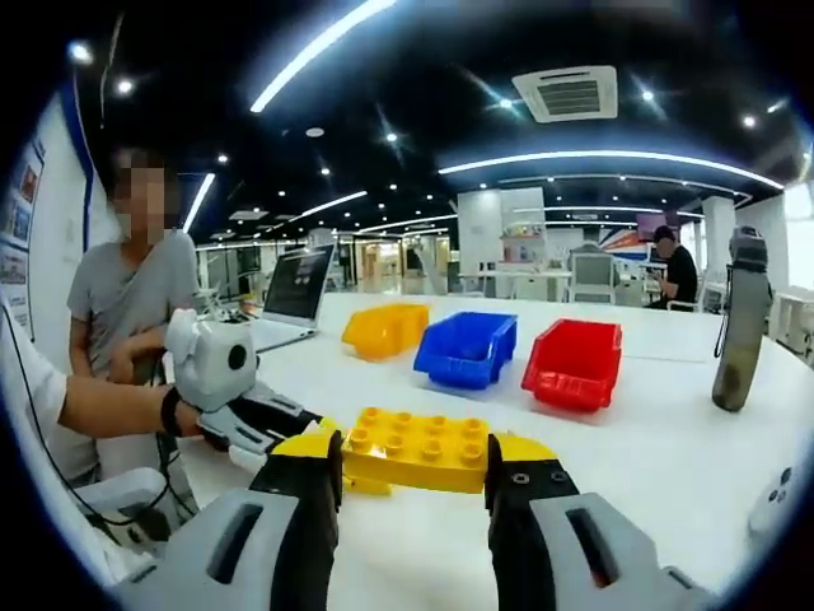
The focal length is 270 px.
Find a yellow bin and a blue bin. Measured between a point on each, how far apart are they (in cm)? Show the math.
Yellow bin: pixel (386, 329), depth ~ 49.6 cm
Blue bin: pixel (468, 348), depth ~ 48.6 cm
Offset in the image plane ~ 15.7 cm
Depth offset = 49.6 - 48.6 = 1.0 cm
Distance = sqrt(offset in the image plane**2 + depth offset**2) = sqrt(15.7**2 + 1.0**2) = 15.7 cm
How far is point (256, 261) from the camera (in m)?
4.827
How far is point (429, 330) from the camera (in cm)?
40.3
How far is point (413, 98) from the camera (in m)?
2.180
